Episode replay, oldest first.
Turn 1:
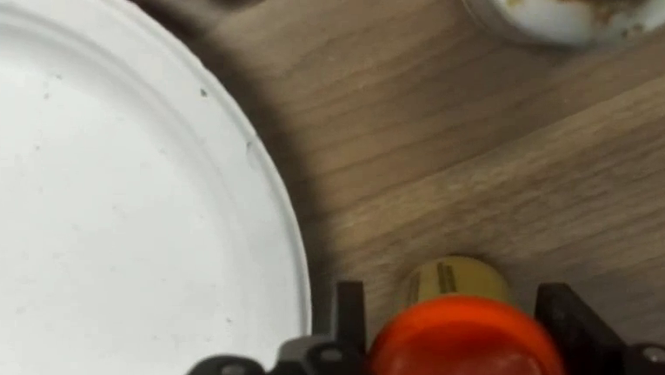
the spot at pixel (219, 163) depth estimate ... 18.6 cm.
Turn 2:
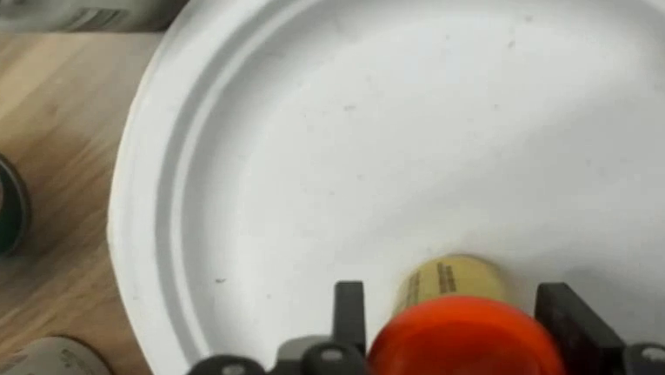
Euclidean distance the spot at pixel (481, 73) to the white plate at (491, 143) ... 2.1 cm.
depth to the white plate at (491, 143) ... 18.9 cm.
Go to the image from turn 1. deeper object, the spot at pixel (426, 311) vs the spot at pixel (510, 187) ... The spot at pixel (510, 187).
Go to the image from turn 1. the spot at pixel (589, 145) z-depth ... 18.9 cm.
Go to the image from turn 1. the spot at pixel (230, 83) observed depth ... 19.9 cm.
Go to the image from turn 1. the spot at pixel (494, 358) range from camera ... 14.0 cm.
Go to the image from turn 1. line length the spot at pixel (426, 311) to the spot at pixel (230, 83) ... 9.8 cm.
